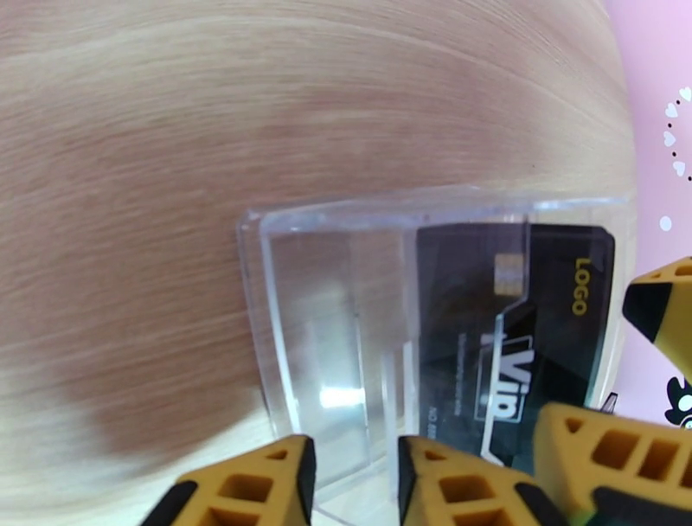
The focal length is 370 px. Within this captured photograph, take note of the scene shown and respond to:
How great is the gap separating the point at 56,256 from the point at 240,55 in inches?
2.77

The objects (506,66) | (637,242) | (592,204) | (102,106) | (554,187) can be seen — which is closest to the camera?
(102,106)

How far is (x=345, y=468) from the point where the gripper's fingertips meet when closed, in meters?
0.046

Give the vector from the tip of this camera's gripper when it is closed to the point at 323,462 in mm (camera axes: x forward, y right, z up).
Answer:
(29, -12, -21)

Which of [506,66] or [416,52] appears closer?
[416,52]

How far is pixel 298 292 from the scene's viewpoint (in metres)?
0.105

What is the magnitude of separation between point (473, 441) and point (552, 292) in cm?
5.5

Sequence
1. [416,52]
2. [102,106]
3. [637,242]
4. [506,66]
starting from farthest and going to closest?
[637,242], [506,66], [416,52], [102,106]

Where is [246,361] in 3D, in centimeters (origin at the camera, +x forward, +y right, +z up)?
(9.8, -2.9, -2.5)

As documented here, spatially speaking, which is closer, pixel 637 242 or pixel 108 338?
pixel 108 338

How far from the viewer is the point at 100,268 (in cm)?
7.3

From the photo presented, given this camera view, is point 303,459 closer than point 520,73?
Yes

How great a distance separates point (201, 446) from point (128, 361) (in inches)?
1.37

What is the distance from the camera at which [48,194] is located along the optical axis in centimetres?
6.1

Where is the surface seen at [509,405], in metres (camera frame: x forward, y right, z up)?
(0.096, 0.049, -0.040)

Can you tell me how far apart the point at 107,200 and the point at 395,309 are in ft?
0.318

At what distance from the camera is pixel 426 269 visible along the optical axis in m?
0.102

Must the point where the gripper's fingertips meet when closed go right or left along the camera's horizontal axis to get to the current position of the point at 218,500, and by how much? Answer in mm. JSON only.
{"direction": "left", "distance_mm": 28}

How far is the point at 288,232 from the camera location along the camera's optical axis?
100 mm

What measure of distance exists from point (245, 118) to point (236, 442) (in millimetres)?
94

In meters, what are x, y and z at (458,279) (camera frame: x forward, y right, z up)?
(0.096, 0.030, -0.002)

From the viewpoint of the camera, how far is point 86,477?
0.071 metres

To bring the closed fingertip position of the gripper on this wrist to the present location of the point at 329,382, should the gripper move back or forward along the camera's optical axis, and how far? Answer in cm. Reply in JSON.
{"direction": "forward", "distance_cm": 2.5}

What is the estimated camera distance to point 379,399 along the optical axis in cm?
13.0

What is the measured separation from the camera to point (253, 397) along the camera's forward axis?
0.331ft

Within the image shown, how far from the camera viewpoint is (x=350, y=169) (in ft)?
0.354
